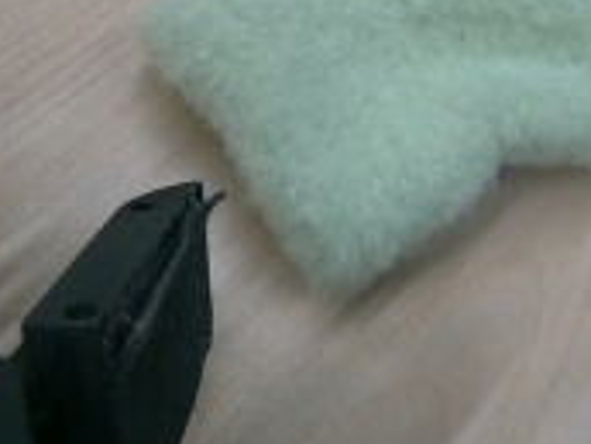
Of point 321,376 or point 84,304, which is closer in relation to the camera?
point 84,304

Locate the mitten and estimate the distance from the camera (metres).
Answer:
(462, 25), 0.122 metres

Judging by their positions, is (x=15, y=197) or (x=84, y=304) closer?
(x=84, y=304)

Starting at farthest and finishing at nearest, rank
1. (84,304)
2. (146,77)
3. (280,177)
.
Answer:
(146,77) > (280,177) > (84,304)

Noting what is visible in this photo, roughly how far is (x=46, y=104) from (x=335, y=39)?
0.167ft

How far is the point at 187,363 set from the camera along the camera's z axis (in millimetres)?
88

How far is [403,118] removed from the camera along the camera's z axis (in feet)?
0.380

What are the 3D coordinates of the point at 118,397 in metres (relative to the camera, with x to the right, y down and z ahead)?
(-0.015, 0.015, 0.068)

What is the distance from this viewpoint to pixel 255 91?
0.384 feet

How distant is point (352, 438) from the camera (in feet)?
0.376

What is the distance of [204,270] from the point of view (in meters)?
0.093

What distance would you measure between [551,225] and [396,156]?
38 mm

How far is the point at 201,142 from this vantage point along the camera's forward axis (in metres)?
0.132

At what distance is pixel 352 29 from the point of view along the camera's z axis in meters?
0.120

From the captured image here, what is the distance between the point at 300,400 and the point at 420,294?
27 mm

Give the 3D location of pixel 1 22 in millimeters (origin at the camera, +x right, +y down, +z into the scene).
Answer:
(-52, -36, 137)

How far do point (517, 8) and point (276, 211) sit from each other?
0.053 metres

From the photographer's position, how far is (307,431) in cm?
11.4
